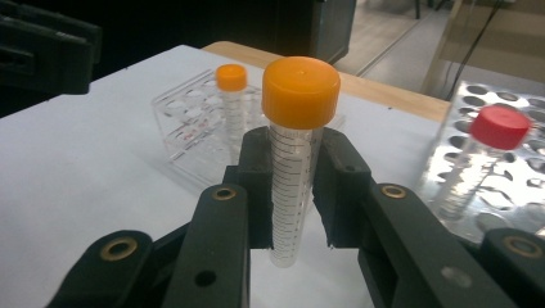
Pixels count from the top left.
With the orange-capped tube seen at 296,159 set to zero depth, point 451,26 sits at 114.0 centimetres.
With point 145,207 set to zero depth, point 405,49 sits at 204.5 centimetres.
With point 487,202 set to zero depth, point 401,34 sits at 240.7 centimetres.
With point 221,75 set to zero depth, point 382,64 sits at 189.2 centimetres.
